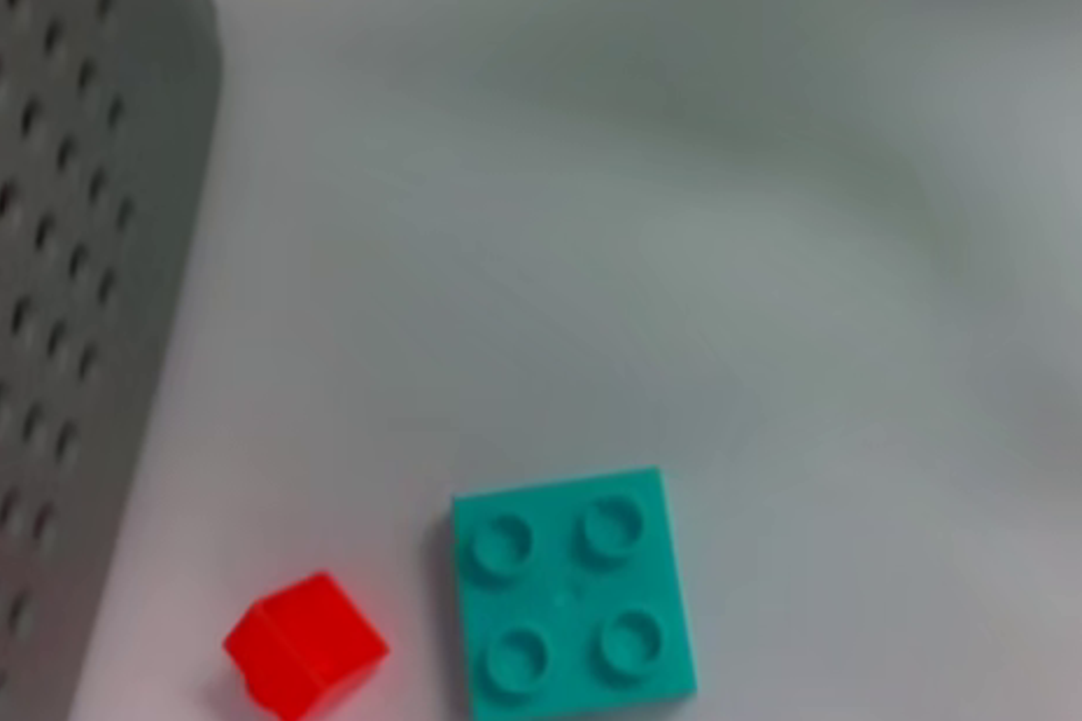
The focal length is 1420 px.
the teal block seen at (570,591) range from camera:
19.9 cm
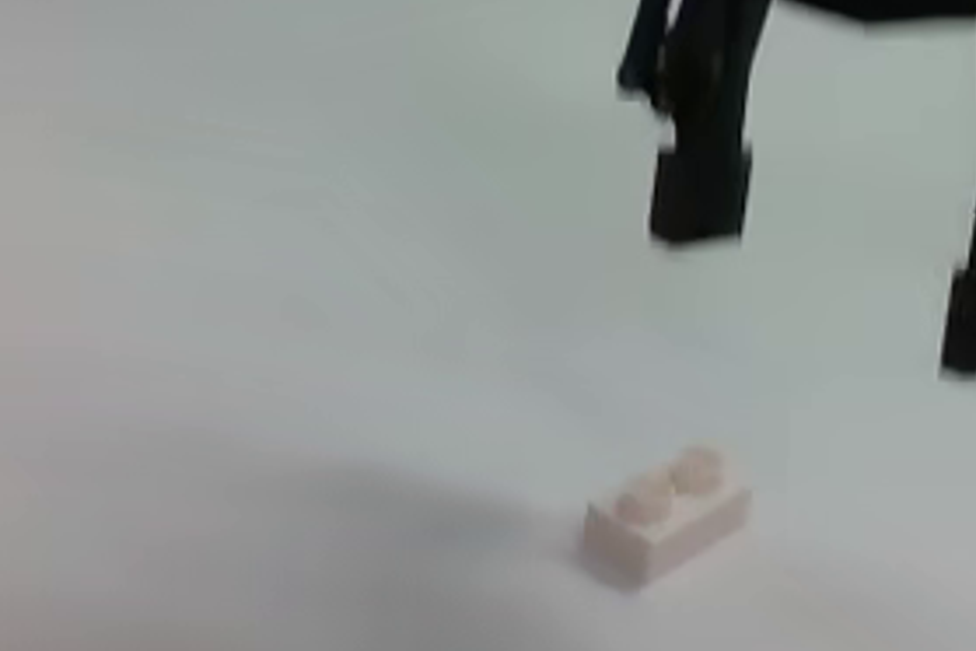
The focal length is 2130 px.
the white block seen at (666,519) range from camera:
38.9 cm
